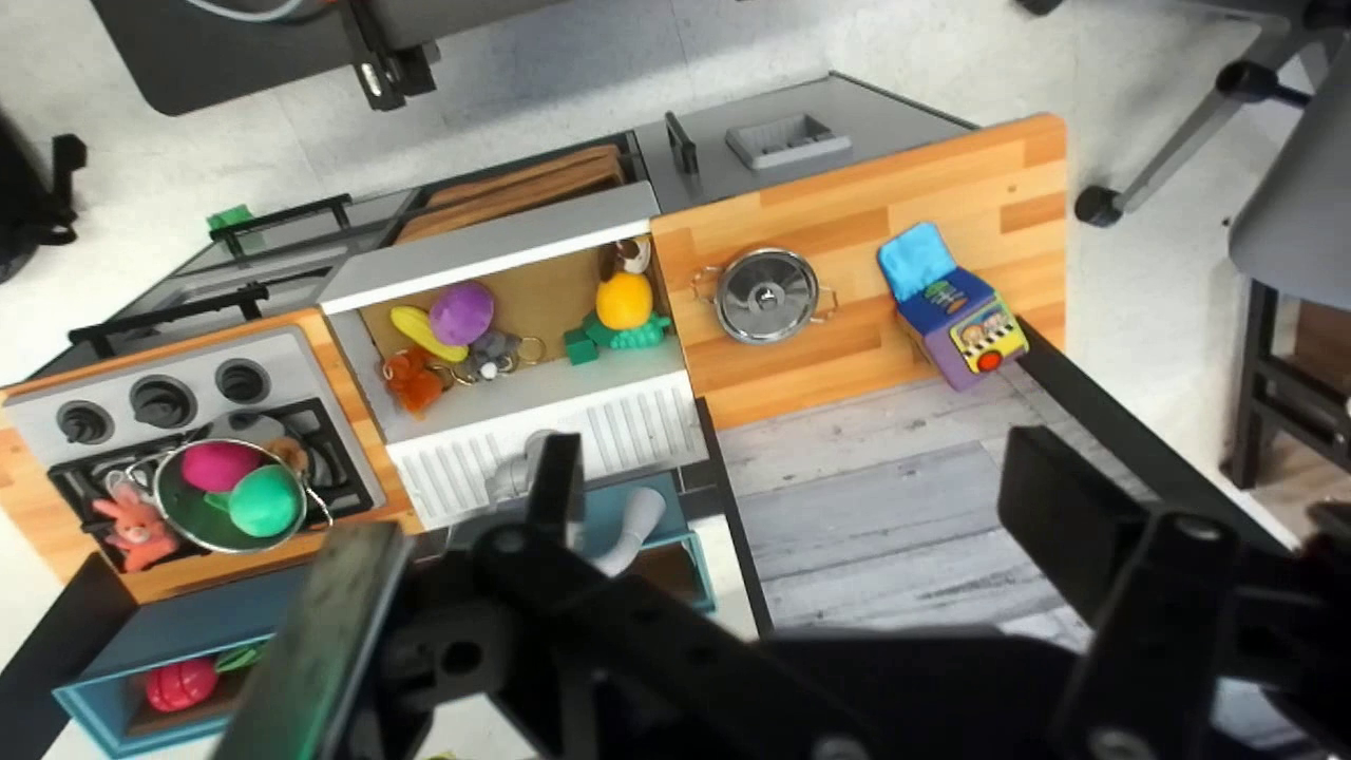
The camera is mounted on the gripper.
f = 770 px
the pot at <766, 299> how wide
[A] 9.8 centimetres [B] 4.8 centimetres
A
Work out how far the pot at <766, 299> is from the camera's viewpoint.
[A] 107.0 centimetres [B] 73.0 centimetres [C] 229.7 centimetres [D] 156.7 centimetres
B
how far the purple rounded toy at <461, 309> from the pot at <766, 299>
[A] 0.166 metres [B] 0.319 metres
B
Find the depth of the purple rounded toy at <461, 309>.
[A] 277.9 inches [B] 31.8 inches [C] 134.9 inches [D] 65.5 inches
B
